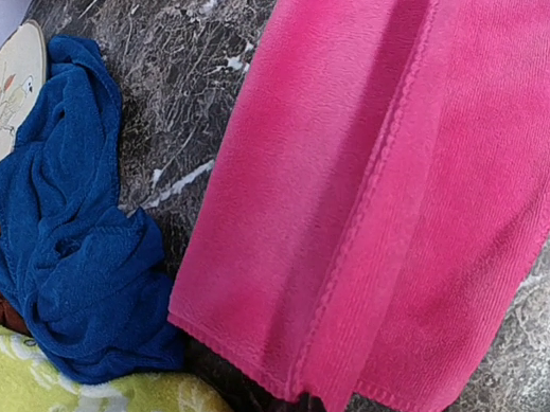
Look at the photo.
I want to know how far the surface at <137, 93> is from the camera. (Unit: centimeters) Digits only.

22.3

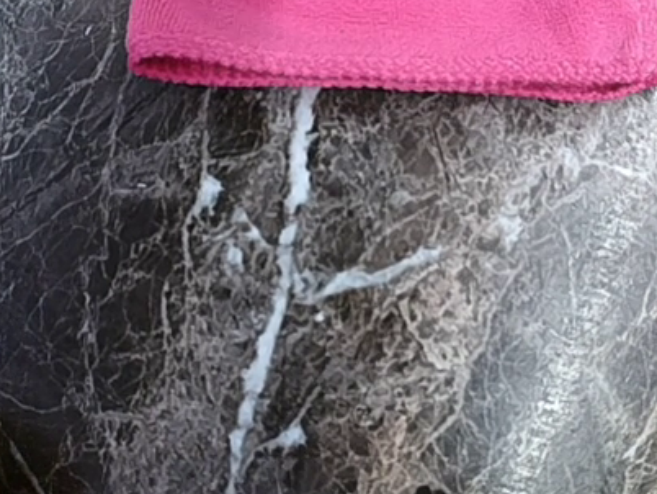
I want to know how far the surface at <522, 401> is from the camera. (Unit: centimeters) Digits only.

14.3

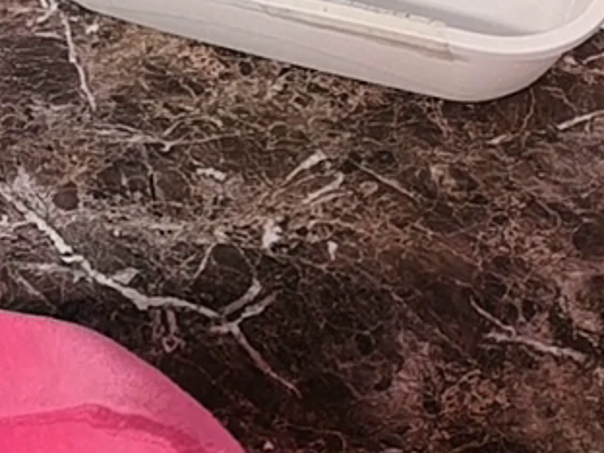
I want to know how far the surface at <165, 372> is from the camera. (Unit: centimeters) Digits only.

30.1

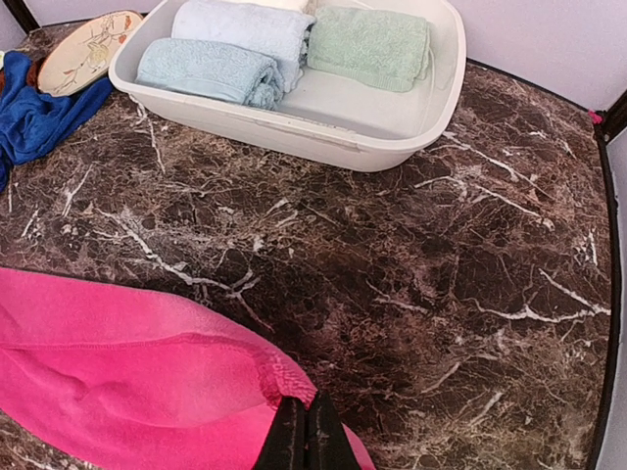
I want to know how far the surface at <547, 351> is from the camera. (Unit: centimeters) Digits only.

25.1

